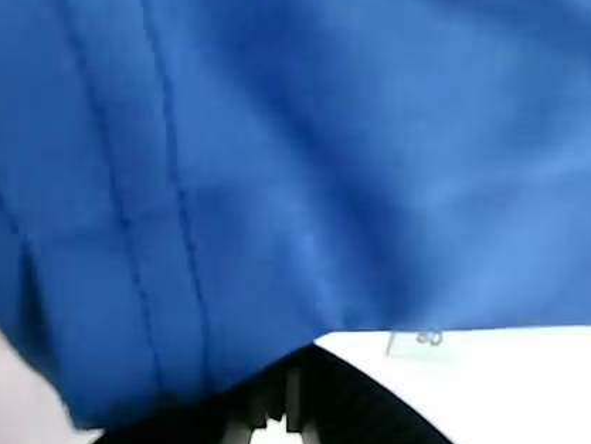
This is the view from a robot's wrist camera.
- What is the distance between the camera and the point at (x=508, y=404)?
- Approximately 175 millimeters
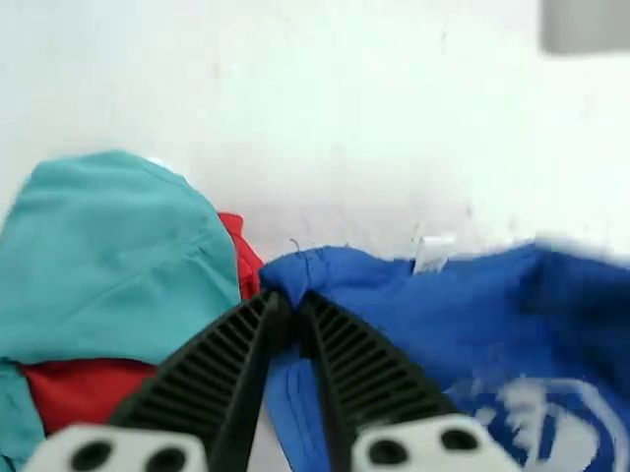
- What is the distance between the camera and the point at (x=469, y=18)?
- Approximately 386 millimeters
